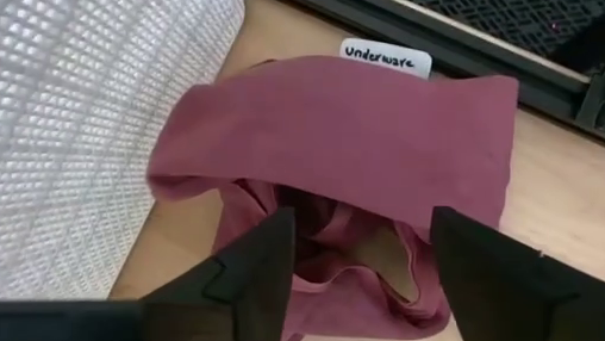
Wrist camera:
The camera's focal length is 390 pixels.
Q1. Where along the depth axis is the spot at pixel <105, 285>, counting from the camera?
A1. 8.7 in.

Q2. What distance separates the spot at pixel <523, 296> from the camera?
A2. 2.5 in.

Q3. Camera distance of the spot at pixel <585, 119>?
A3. 7.5 in.

